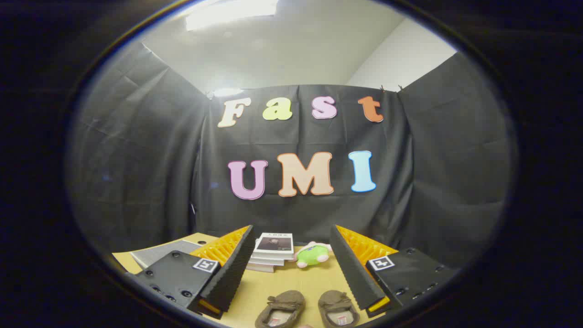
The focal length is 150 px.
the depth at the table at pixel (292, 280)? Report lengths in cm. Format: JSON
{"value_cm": 38}

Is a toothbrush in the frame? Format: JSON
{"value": false}

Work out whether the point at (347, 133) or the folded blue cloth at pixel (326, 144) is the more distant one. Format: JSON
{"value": null}

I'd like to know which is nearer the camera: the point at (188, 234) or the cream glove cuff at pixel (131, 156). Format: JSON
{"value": null}

